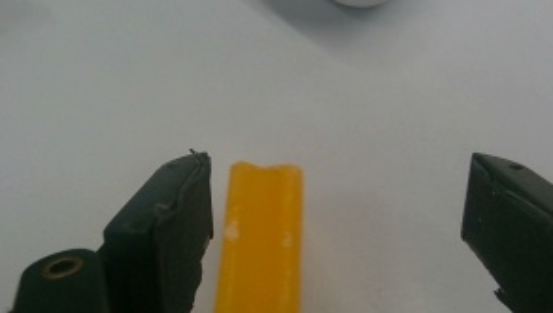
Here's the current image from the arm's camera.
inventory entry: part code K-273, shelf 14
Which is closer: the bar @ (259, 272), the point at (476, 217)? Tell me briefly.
The point at (476, 217), it seems.
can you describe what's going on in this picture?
a yellow-orange bar sits on a plain pale surface, near the dark finger on the left. another dark finger is at the right edge, and a bit of something pale and rounded pokes in at the top.
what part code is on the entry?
K-273
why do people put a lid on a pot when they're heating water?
it keeps the heat in so the water boils faster.
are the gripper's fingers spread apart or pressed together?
spread apart
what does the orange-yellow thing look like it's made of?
probably plastic
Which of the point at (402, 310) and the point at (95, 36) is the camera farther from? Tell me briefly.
My answer is the point at (95, 36).
